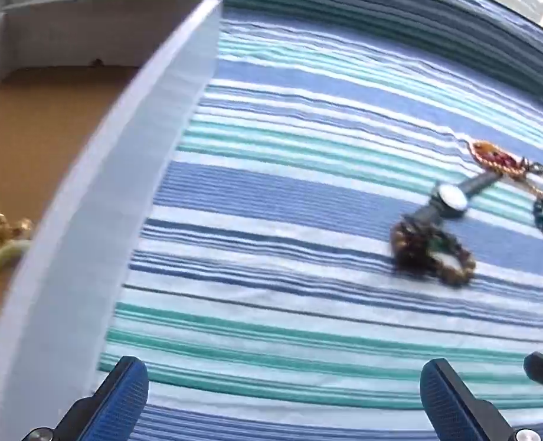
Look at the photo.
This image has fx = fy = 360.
**Depth to point 179,222, please. Give it in centimeters. Spell it out.**
twenty-seven centimetres

**Hey, which is nearer the camera, point 94,199 or point 234,48?**
point 94,199

**Does the striped bedcover at 285,319 lie beyond 13 centimetres of the camera? Reply YES or NO.**
YES

**What's the z-distance of the white box at 119,201 from the camera? Give it in centimeters. Spell it out.**
twenty-one centimetres

